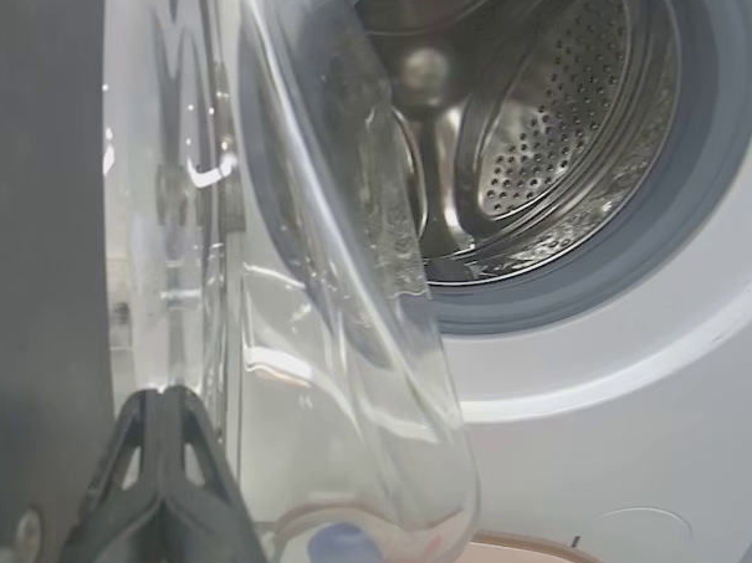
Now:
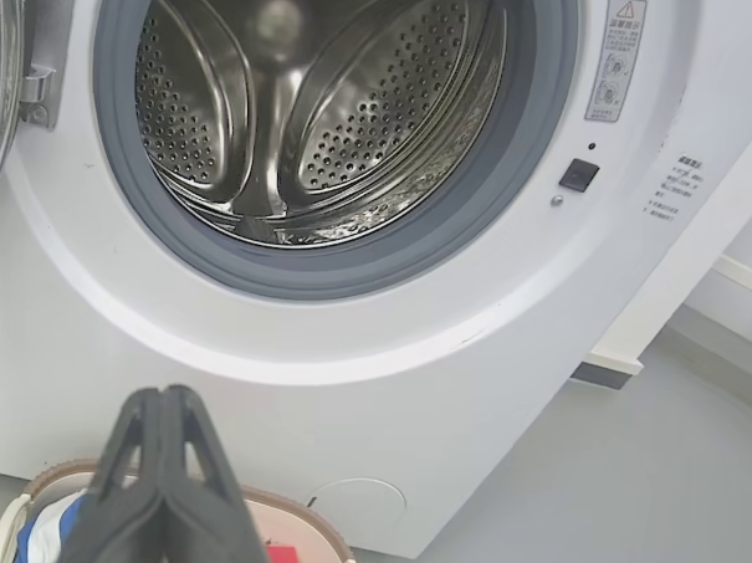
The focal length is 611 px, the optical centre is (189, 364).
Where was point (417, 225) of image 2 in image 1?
[629, 226]
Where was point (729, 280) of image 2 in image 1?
out of view
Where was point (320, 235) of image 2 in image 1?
[517, 259]
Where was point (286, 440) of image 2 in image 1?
[531, 477]
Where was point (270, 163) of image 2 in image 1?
[446, 201]
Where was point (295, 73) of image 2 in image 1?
[452, 111]
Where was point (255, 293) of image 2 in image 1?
[465, 334]
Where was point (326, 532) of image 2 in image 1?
out of view
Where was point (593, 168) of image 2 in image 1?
out of view
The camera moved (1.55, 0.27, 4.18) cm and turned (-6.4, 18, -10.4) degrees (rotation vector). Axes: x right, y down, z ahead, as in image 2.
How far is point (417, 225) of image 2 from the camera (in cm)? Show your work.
Same point in image 1: (629, 226)
Lens distortion: too large to triangulate
Estimated depth ≈ 51.3 cm
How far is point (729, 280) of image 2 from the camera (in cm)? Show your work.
Same point in image 1: out of view, so can't triangulate
Estimated depth ≈ 163.5 cm
